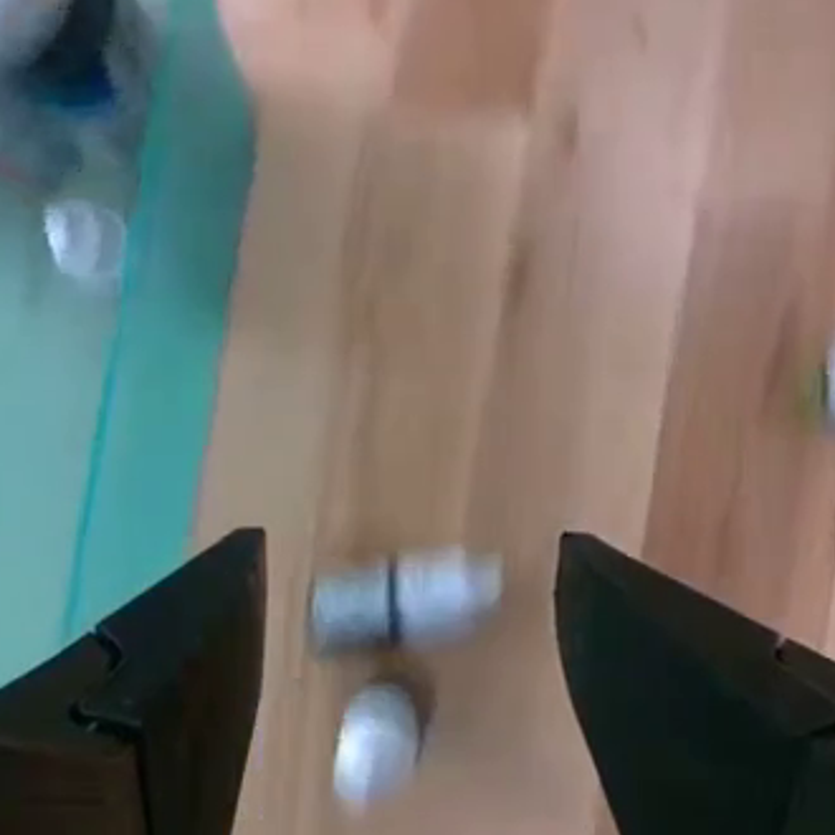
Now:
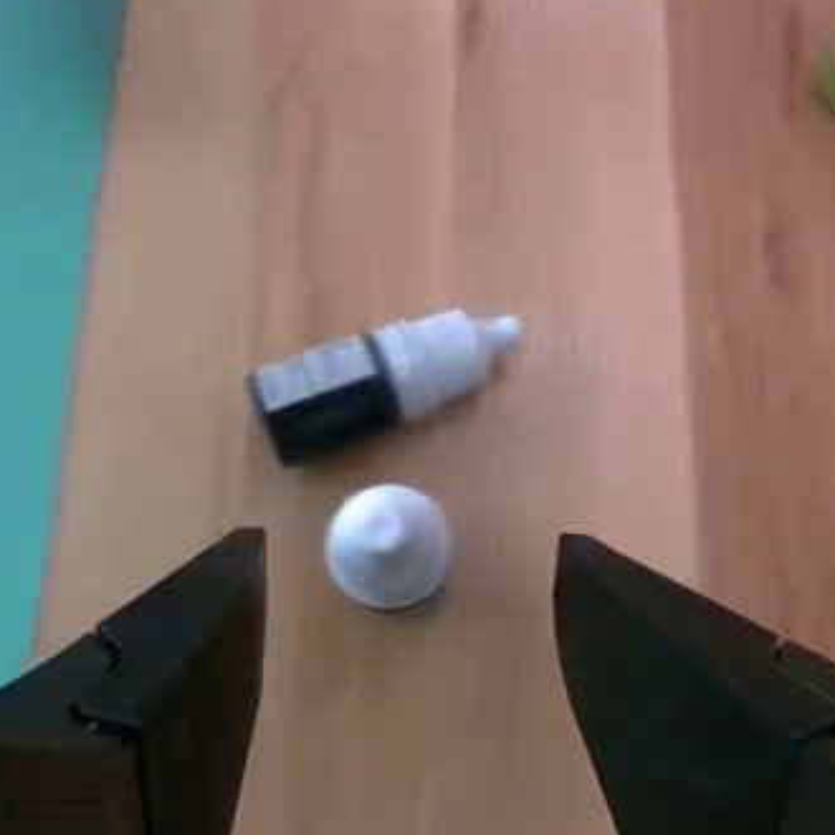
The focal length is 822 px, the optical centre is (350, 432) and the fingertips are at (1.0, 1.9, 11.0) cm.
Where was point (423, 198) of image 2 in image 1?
[455, 443]
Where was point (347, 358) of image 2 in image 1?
[375, 597]
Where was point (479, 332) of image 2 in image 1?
[469, 589]
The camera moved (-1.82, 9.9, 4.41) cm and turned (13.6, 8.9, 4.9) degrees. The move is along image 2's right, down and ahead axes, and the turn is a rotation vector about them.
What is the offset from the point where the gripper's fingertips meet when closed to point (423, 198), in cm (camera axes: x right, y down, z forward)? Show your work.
In image 1: (455, 443)
Lens distortion: small
Without the rotation = (455, 443) rotated by (-13.6, -8.9, -4.9) degrees = (337, 638)
Parallax in y = 638 − 198 = 440 px
Pixels from centre = 638 − 432 = 206 px
Depth = (focal length × move down − pixels from centre × move ahead) / parallax = (822 × 9.9 − 206 × 4.41) / 440 = (8137.8 − 908.46) / 440 = 7229.34 / 440 = 16.4 cm
Right of the camera = (x − centre x) × depth / focal length = (423 − 350) × 16.4 / 822 = 1.5 cm
Down from the camera = (y − centre y) × depth / focal length = (198 − 432) × 16.4 / 822 = -4.7 cm
From the fingertips = (right, down, depth) − fingertips = (1.5, -4.7, 16.4) − (1.0, 1.9, 11.0) = (0.5, -6.6, 5.4) cm
Is that point where the fingertips would close? no
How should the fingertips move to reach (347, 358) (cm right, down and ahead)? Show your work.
In image 1: (375, 597)
Lens distortion: small
Without the rotation = (375, 597) rotated by (-13.6, -8.9, -4.9) degrees = (267, 819)
Parallax in y = 819 − 358 = 461 px
Pixels from centre = 819 − 432 = 387 px
Depth = (focal length × move down − pixels from centre × move ahead) / parallax = (822 × 9.9 − 387 × 4.41) / 461 = (8137.8 − 1706.67) / 461 = 6431.13 / 461 = 14.0 cm
Right of the camera = (x − centre x) × depth / focal length = (347 − 350) × 14.0 / 822 = -0.1 cm
Down from the camera = (y − centre y) × depth / focal length = (358 − 432) × 14.0 / 822 = -1.3 cm
From the fingertips = (right, down, depth) − fingertips = (-0.1, -1.3, 14.0) − (1.0, 1.9, 11.0) = (-1.1, -3.2, 3.0) cm
Is that point where the fingertips would close? no
